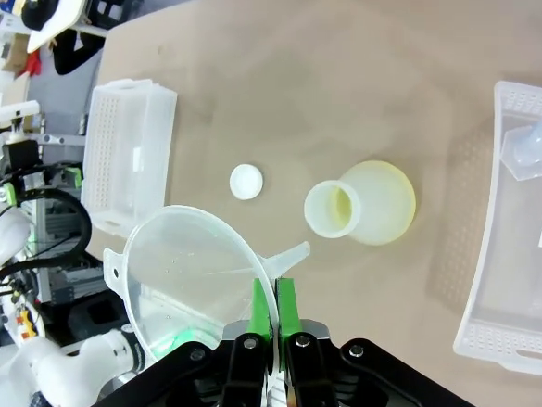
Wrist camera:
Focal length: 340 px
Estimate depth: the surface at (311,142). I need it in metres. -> 0.458 metres
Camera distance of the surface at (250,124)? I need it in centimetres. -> 50.8 centimetres
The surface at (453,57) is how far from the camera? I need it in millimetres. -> 351 millimetres
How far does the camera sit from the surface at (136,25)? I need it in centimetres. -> 65.8 centimetres
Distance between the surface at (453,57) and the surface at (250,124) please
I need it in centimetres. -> 31.1 centimetres
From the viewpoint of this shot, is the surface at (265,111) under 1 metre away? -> yes
